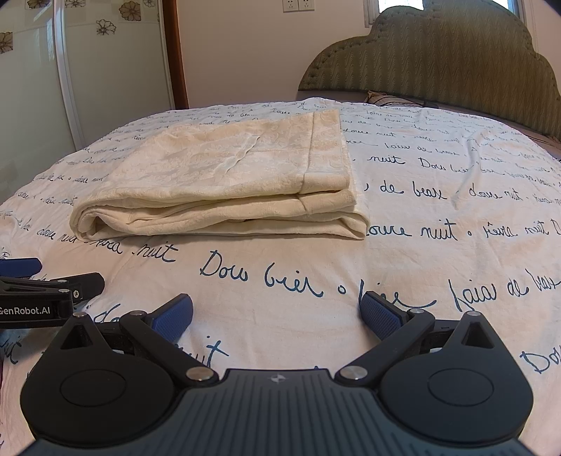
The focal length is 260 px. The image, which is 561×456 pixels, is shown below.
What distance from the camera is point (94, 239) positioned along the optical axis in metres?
0.204

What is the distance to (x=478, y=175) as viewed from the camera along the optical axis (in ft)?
0.867

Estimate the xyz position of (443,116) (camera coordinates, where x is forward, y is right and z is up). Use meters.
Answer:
(0.553, 0.430, 0.319)

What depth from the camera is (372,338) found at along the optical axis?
0.121 m

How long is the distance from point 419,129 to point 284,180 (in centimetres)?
40.4

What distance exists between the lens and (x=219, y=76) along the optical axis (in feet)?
4.516

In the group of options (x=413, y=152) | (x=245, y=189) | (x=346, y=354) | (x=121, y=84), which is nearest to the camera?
(x=346, y=354)

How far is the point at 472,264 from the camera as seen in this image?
0.495 ft

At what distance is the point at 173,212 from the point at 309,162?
0.119 m

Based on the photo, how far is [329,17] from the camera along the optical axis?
3.448ft

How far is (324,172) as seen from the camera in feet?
0.620

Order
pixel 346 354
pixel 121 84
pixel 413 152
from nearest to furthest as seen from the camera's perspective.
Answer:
pixel 346 354
pixel 413 152
pixel 121 84

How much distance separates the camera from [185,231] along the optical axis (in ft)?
0.615

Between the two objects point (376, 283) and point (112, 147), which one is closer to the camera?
point (376, 283)

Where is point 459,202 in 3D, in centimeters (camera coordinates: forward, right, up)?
(21.3, 17.3, 3.3)

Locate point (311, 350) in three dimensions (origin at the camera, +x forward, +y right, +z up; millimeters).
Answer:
(121, 14, -57)

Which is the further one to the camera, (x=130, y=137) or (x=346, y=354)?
(x=130, y=137)

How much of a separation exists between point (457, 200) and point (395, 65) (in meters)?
1.342

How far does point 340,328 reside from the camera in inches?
5.08

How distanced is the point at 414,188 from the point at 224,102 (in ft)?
5.110

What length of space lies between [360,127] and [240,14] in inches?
53.12

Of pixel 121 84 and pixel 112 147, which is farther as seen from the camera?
pixel 121 84

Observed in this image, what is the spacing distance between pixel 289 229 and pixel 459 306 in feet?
0.414
